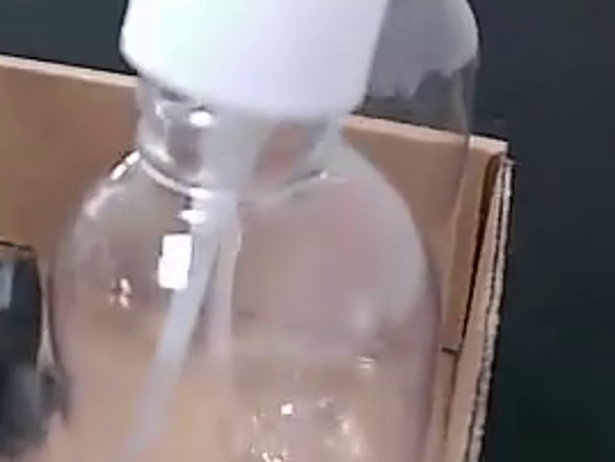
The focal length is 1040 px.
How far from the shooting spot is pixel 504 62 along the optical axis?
0.318 metres

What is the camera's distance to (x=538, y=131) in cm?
28.9

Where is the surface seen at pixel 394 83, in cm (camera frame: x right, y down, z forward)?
(1.2, -2.1, 14.7)

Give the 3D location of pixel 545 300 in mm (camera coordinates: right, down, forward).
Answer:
(50, 14, 237)

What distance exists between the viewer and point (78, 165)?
0.222 metres

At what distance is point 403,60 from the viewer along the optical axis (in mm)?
147

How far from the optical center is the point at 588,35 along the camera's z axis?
0.333 metres

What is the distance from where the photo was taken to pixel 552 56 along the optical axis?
321mm

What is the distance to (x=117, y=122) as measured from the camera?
214 millimetres

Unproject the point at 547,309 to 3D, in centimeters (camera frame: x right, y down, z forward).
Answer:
(5.0, 1.6, 23.6)

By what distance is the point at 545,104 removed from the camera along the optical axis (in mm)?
299

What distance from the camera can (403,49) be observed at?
0.146 m
